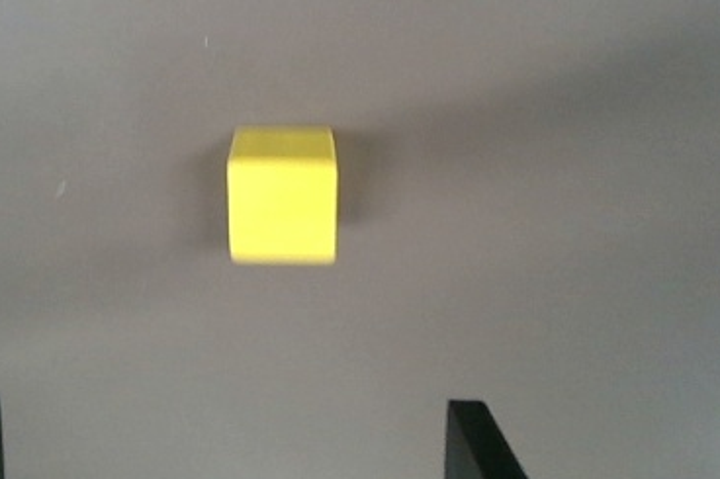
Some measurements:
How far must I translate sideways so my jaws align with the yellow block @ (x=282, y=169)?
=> Right: 0.013 meters.
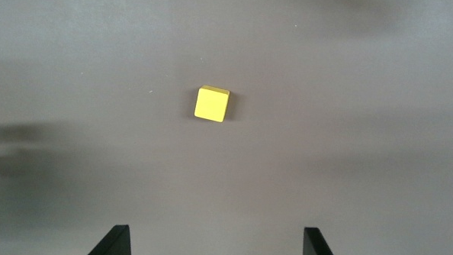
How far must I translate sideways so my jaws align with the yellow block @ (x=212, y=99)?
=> Left: 0.031 meters.
